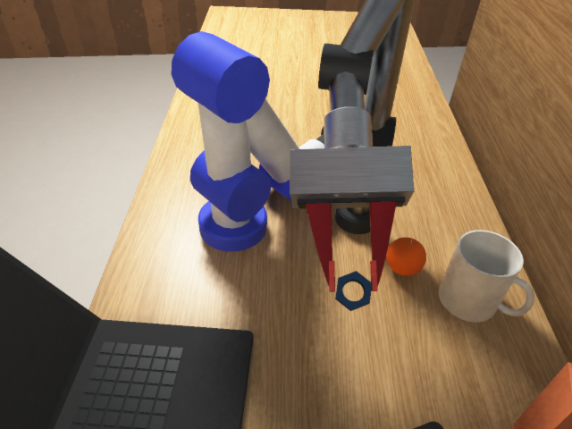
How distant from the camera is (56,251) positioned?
1.690 m

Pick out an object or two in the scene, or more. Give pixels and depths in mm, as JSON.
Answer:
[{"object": "nut", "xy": [353, 278], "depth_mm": 523}, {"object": "mug", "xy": [478, 287], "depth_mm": 649}]

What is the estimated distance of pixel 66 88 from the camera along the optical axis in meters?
2.567

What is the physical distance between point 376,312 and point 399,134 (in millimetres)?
510

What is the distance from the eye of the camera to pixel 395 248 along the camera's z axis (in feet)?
2.417

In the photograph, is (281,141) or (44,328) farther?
(281,141)

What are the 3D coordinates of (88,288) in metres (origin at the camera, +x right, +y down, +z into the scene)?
(-0.675, 0.252, 1.574)

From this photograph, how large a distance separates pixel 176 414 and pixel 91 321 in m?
0.188

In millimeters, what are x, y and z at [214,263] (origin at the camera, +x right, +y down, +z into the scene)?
(-118, 81, 769)

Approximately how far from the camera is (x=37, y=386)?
0.556 metres

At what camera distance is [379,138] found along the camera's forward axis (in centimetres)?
69.7

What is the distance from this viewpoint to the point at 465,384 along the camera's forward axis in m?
0.626

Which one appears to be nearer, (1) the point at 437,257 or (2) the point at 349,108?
(2) the point at 349,108

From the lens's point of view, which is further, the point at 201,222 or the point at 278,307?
the point at 201,222

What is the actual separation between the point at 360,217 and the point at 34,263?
133.7cm

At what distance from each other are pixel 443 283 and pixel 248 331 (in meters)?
0.308

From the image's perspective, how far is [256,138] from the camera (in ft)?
2.287

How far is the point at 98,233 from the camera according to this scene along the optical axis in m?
1.762
